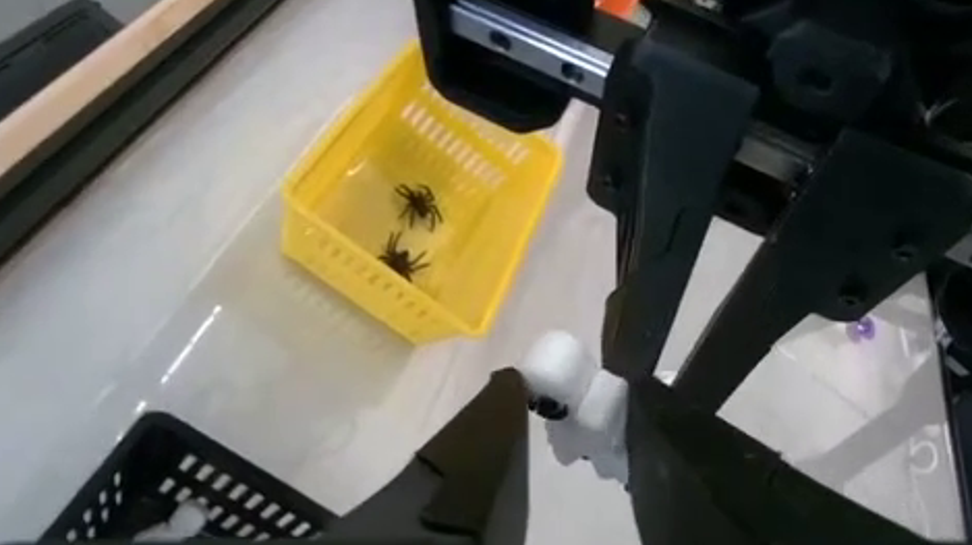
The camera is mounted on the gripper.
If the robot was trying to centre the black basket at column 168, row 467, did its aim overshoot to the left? no
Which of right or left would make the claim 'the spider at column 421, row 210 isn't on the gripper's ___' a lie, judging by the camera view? left
